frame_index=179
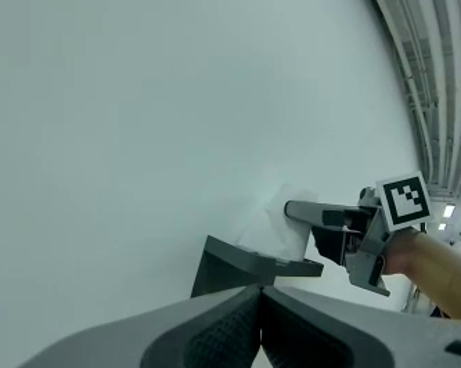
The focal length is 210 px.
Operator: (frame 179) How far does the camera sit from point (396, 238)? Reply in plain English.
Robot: Looks like 209 millimetres.
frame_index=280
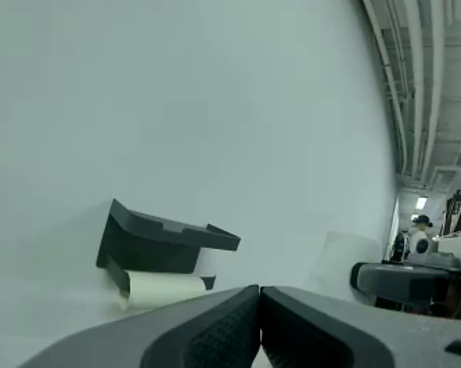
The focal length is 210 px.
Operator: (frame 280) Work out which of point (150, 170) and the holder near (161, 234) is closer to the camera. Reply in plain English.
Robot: The holder near (161, 234), it seems.
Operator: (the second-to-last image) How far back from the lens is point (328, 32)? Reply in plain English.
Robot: Maybe 492 millimetres.
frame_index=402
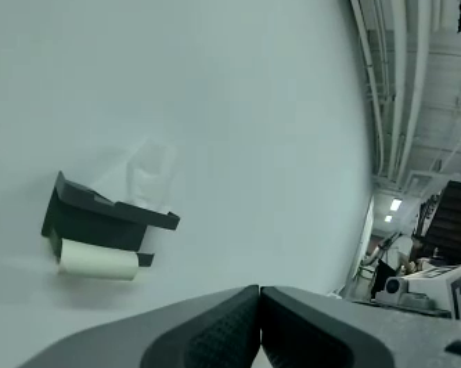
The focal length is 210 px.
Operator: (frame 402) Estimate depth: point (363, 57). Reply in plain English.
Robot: It's about 1417 millimetres away.
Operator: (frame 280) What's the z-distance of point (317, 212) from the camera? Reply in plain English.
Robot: Close to 706 millimetres.
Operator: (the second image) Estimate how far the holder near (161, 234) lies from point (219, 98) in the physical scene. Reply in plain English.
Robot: My estimate is 262 millimetres.
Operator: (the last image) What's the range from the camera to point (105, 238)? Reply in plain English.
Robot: That's 321 millimetres.
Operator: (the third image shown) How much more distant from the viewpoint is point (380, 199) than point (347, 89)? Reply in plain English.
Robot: That's about 3249 millimetres.
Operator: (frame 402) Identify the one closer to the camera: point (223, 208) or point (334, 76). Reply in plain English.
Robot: Point (223, 208), by the look of it.
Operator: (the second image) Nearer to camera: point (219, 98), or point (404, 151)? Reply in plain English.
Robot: It looks like point (219, 98) is nearer.
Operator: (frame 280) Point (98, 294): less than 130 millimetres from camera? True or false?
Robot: false
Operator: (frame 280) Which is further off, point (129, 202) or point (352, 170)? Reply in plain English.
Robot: I think point (352, 170).
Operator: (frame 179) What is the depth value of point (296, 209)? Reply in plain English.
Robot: Around 259 millimetres.
